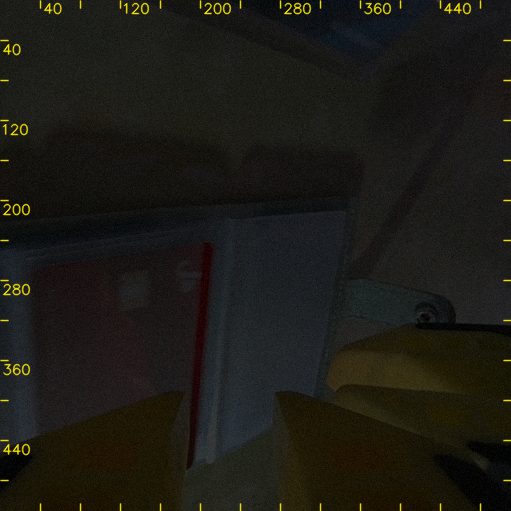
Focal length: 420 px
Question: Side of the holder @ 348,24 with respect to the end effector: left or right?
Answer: right

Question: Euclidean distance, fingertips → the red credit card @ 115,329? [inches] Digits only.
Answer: 1.4

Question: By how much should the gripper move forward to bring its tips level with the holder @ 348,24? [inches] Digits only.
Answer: 3.1

